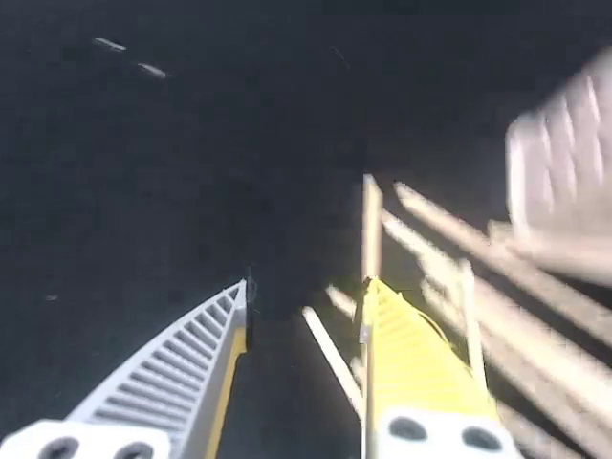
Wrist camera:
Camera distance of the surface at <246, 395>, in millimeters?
Approximately 189 mm.
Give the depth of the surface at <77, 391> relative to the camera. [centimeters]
Close to 18.7 cm.
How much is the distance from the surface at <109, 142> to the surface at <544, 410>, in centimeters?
They're about 23.8 cm apart.
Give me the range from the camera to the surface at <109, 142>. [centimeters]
Close to 22.0 cm.
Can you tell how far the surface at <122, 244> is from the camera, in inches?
Around 8.1 in.
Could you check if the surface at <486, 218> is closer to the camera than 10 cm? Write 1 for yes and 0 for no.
0
